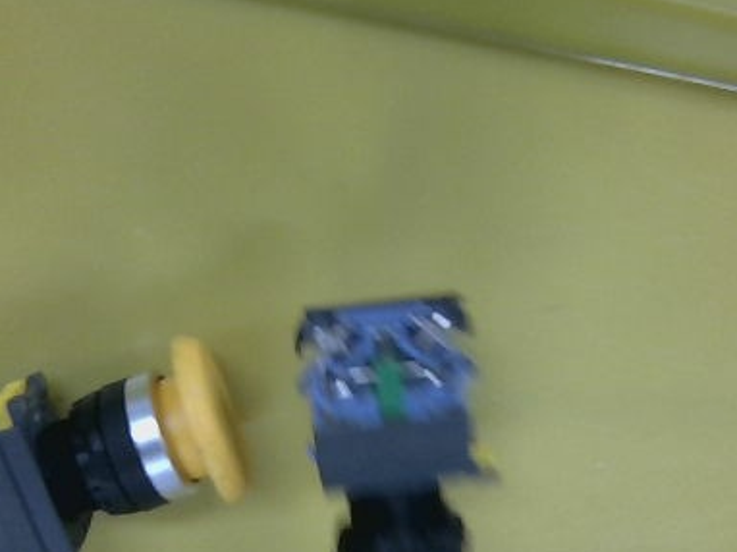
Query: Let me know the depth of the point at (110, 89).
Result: 20.9 centimetres
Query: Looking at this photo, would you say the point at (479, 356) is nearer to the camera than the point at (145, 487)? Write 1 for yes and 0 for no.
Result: 0
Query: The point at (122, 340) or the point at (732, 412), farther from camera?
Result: the point at (732, 412)
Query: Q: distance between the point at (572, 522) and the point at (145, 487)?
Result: 12.1 centimetres
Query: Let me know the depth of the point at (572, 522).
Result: 24.9 centimetres
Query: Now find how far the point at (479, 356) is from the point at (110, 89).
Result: 11.3 centimetres
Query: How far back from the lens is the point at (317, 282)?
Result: 22.5 centimetres
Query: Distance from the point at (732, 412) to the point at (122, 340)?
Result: 17.0 centimetres
